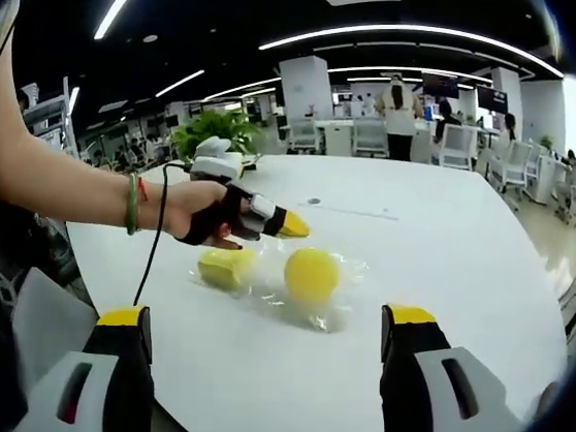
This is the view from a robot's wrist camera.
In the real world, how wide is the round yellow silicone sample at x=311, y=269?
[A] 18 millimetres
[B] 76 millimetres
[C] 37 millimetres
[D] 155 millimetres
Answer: [B]
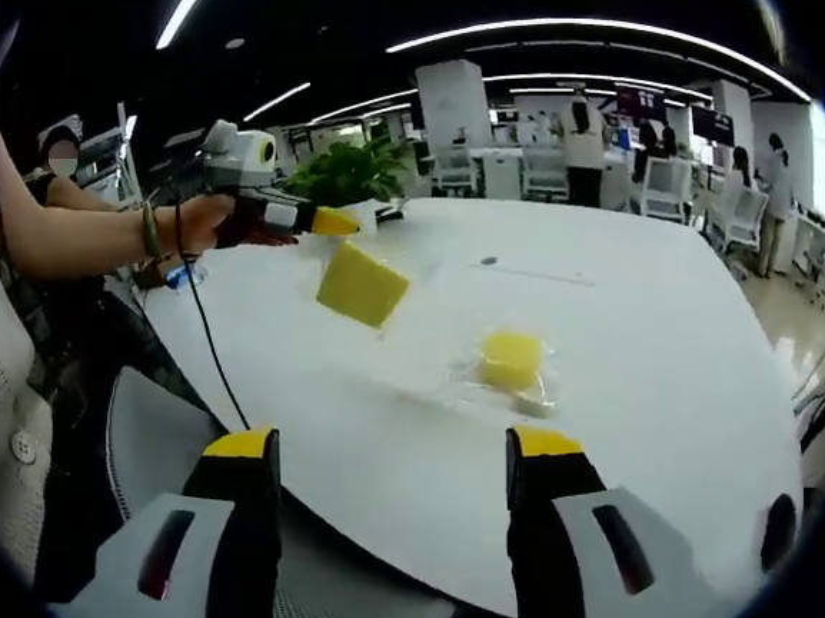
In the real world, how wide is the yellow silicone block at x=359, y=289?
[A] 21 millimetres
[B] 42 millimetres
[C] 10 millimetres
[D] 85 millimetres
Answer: [D]
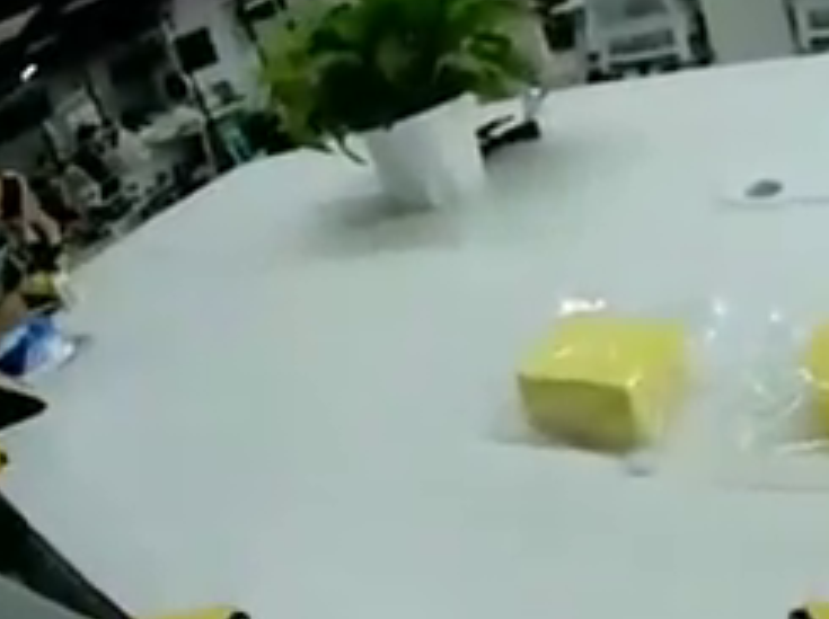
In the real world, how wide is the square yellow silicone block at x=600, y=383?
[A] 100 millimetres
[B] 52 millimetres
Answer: [A]
